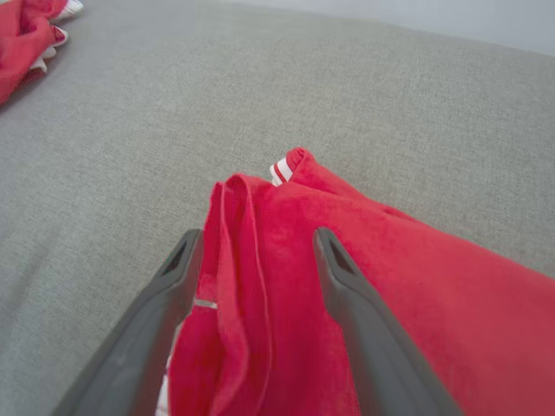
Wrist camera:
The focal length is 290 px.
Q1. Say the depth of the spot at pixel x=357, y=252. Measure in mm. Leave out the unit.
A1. 137

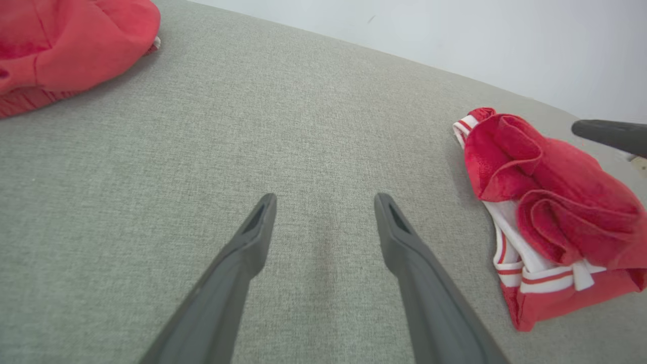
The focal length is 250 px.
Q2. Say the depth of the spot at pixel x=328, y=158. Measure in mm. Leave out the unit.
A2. 186

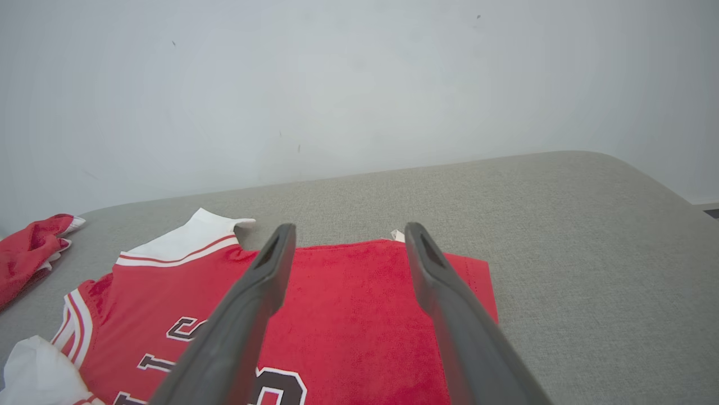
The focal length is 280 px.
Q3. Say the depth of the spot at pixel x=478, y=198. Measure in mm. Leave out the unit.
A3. 354

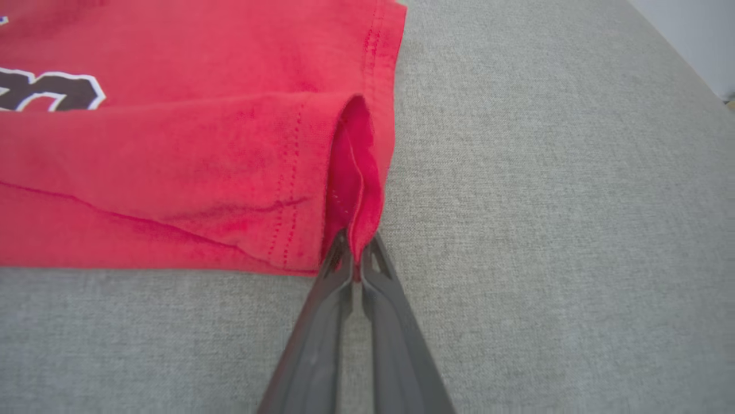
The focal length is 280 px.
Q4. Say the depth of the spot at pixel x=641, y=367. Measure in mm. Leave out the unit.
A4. 111

